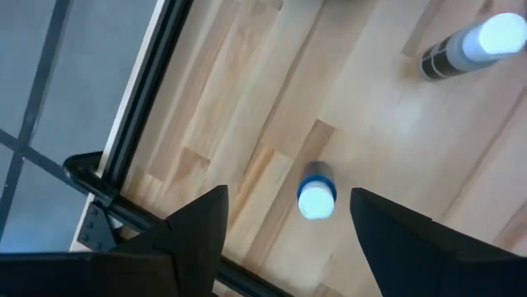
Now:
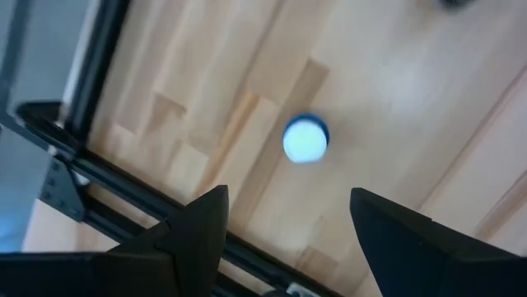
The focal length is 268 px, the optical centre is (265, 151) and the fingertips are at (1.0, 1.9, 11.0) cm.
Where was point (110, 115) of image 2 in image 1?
[143, 165]
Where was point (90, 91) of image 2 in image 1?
[128, 145]
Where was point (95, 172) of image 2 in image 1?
[127, 216]
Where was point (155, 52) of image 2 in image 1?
[184, 112]
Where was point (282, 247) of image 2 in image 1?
[296, 285]
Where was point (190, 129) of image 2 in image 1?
[213, 179]
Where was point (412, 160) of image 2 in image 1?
[412, 204]
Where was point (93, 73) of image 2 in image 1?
[131, 131]
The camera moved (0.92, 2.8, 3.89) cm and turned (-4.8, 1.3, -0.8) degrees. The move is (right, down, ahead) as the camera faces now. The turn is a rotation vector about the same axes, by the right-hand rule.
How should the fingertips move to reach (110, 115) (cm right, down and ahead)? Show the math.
Same point in image 1: (143, 165)
Lens distortion: small
Corrected for the turn = (143, 165) rotated by (4.8, -1.3, 0.8) degrees = (136, 141)
Disparity in x = 136 − 110 = 26 px
Pixels from centre = 136 − 265 = -129 px
Depth = (focal length × move right − pixels from centre × move ahead) / disparity = (268 × 0.92 − (-129) × 3.89) / 26 = (246.56 − (-501.81)) / 26 = 748.37 / 26 = 28.8 cm
Right of the camera ≈ -16.9 cm
Down from the camera ≈ -3.9 cm
Offset = (right, down, depth) − fingertips = (-16.9, -3.9, 28.8) − (1.0, 1.9, 11.0) = (-17.9, -5.8, 17.8) cm
Is that point where the fingertips would close? no
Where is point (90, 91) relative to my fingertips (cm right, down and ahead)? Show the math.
Same point in image 1: (128, 145)
Lens distortion: small
Corrected for the turn = (128, 145) rotated by (4.8, -1.3, 0.8) degrees = (120, 120)
Disparity in x = 120 − 90 = 30 px
Pixels from centre = 120 − 265 = -145 px
Depth = (focal length × move right − pixels from centre × move ahead) / disparity = (268 × 0.92 − (-145) × 3.89) / 30 = (246.56 − (-564.05)) / 30 = 810.61 / 30 = 27.0 cm
Right of the camera ≈ -17.9 cm
Down from the camera ≈ -6.1 cm
Offset = (right, down, depth) − fingertips = (-17.9, -6.1, 27.0) − (1.0, 1.9, 11.0) = (-18.9, -8.0, 16.0) cm
Is that point where the fingertips would close? no
